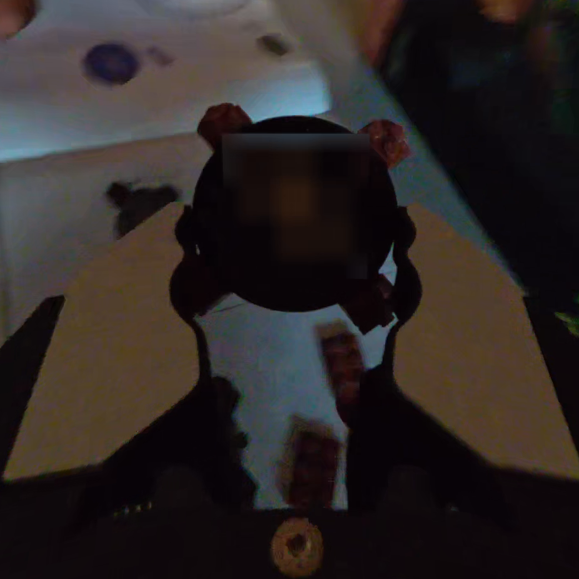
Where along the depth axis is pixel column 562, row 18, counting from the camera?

~0.153 metres

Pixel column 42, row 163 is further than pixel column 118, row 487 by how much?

~0.141 metres

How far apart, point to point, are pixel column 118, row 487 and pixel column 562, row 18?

~0.199 metres

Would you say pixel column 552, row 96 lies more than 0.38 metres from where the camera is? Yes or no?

no

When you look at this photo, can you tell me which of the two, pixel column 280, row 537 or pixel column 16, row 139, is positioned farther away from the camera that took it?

pixel column 16, row 139

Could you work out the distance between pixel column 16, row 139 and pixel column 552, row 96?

~0.235 metres

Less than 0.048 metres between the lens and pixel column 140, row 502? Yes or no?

no

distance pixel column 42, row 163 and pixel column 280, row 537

~0.211 metres

